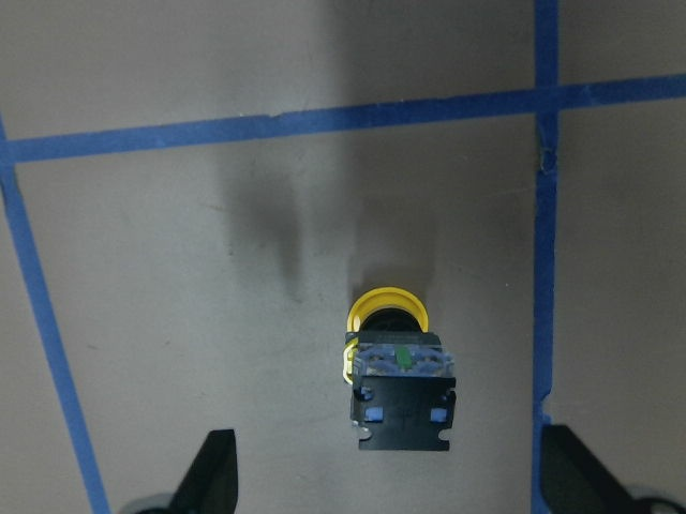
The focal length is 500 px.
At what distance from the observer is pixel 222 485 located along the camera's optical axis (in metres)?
0.130

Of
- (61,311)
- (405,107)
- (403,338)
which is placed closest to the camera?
(403,338)

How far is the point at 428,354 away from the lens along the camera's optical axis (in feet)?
0.596

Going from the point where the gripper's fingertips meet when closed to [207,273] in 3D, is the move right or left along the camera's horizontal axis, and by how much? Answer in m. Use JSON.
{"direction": "left", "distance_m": 0.078}

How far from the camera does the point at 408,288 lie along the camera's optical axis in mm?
237

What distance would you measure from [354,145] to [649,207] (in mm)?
138

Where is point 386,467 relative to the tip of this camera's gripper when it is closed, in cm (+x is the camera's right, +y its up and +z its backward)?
(0.9, -5.4, -10.6)

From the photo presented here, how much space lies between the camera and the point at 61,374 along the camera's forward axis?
24.8cm

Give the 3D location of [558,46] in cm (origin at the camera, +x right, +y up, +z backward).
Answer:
(8.9, 8.9, -20.7)

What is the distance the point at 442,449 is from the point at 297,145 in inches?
5.35

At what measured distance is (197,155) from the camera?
0.717 feet

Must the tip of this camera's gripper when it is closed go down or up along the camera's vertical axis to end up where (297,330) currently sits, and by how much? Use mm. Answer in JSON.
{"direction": "up", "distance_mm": 22}

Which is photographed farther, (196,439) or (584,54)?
(196,439)

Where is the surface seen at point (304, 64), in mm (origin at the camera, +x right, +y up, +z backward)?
(-17, 82, -209)

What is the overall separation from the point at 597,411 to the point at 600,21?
0.187 m

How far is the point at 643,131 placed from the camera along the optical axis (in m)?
0.217

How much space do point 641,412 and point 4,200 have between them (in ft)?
1.073

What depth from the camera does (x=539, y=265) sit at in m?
0.234

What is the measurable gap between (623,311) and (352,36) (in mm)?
180

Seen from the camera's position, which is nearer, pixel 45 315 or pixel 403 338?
pixel 403 338

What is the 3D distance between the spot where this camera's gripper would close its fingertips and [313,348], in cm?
9.1

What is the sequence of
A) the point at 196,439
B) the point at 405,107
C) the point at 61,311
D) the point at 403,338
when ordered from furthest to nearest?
the point at 196,439 → the point at 61,311 → the point at 405,107 → the point at 403,338

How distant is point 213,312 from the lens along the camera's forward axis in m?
0.240

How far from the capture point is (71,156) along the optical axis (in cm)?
21.8

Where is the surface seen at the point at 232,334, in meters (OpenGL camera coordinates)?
(-0.056, -0.037, -0.244)

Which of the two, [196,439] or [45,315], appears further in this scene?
[196,439]

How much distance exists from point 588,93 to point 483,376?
140 millimetres
